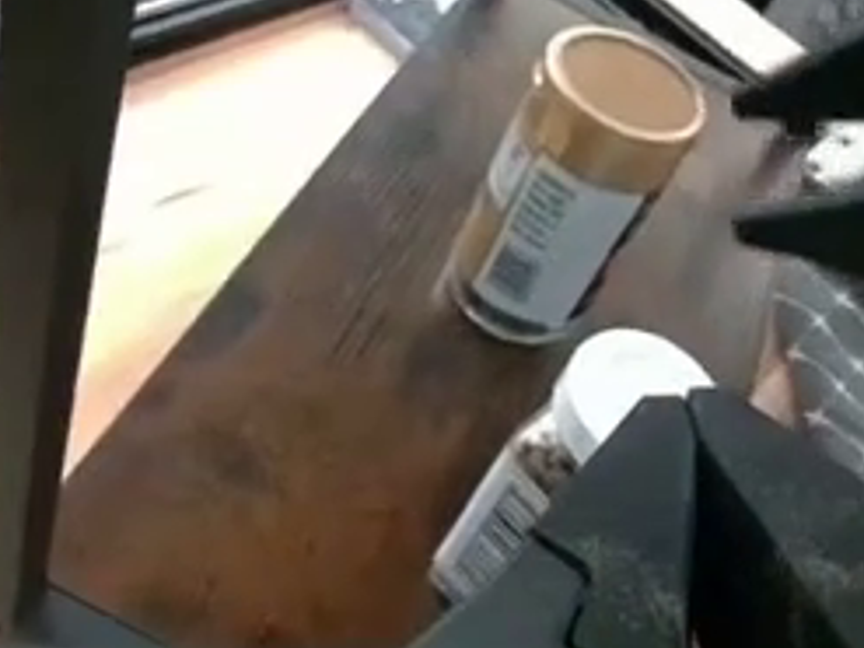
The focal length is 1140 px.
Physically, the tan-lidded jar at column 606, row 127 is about 0.12m in length.
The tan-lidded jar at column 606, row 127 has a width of 0.05m.
